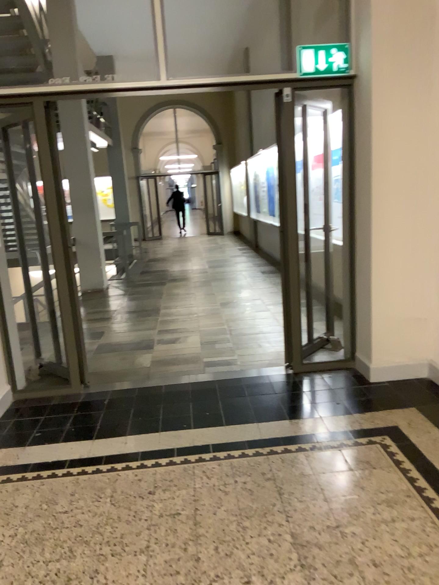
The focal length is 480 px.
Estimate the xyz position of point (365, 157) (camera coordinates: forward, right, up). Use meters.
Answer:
(3.24, 0.97, 0.89)

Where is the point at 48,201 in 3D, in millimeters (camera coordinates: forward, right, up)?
(3510, -1248, 649)

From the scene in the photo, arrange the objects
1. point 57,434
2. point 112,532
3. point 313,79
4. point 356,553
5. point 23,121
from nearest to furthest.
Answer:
point 356,553 → point 112,532 → point 57,434 → point 313,79 → point 23,121

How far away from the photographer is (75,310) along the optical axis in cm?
361

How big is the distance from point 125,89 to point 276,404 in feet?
7.82

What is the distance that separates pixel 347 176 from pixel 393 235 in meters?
0.69

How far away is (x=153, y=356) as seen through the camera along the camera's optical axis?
4375mm

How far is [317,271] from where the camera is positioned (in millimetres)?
4078

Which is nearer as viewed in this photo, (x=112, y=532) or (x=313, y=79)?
(x=112, y=532)

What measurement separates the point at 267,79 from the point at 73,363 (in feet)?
8.22

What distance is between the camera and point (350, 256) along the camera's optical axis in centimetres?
390

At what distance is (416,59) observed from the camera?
10.4ft

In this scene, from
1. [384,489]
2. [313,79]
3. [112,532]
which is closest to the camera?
[112,532]

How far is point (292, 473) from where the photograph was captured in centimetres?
246

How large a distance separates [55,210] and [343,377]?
8.02 ft

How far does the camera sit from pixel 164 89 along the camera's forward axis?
3.37 meters

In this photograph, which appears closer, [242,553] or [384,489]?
[242,553]

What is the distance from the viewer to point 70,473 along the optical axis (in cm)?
260

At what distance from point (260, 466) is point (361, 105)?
7.73ft

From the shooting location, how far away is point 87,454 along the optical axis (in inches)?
108

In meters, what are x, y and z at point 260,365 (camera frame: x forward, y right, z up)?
(3.97, 0.33, -0.61)

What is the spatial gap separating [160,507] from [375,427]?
1.34m

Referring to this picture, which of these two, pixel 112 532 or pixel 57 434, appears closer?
pixel 112 532
